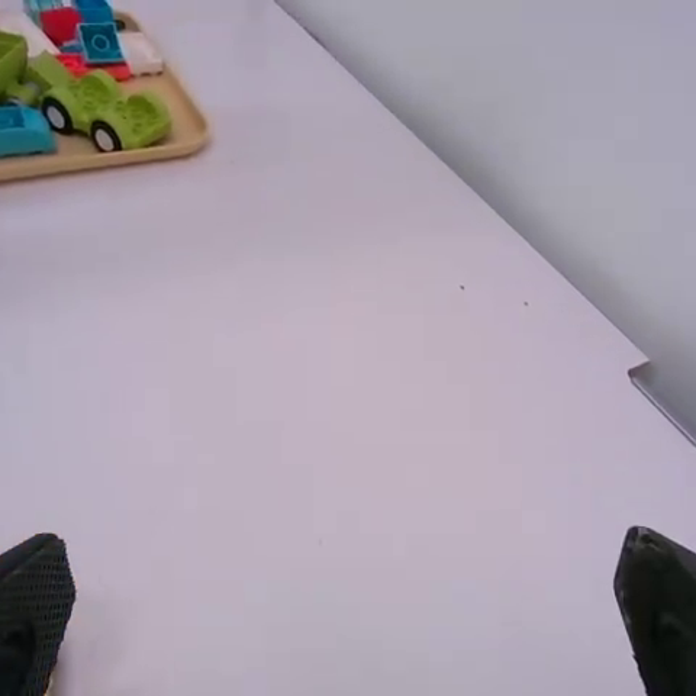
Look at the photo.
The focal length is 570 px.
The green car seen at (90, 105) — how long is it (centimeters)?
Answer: 9.0 cm
